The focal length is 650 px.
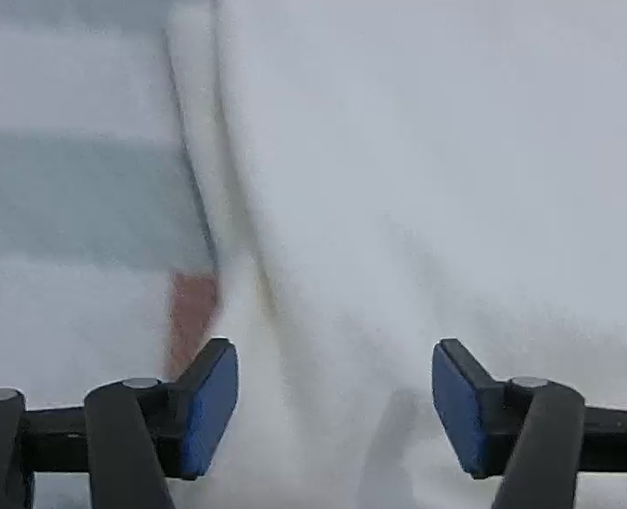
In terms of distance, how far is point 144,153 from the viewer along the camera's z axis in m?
0.276

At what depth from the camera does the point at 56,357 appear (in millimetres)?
221

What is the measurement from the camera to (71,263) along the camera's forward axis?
241 mm

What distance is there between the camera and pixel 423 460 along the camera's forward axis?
15.2 cm

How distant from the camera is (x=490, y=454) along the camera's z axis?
101 mm

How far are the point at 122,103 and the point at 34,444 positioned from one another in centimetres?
22.7

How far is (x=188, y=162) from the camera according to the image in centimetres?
27.9

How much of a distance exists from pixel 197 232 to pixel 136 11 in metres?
0.143

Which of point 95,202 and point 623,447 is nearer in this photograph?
point 623,447

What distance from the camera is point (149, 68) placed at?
301 mm

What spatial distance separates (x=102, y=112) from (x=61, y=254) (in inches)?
3.02

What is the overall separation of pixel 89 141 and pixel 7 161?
0.127 feet

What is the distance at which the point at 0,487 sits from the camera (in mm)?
69

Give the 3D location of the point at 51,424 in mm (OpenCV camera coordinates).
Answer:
(-41, 27, 91)

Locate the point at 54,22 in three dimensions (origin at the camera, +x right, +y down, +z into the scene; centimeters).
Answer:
(-13.8, -12.0, 30.3)

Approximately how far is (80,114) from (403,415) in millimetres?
208

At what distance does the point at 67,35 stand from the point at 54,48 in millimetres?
12

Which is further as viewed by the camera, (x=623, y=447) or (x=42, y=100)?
(x=42, y=100)

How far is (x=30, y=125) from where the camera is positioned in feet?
0.879

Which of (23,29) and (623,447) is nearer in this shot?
(623,447)

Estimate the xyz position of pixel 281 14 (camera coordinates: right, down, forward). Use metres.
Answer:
(-0.014, -0.102, 0.260)
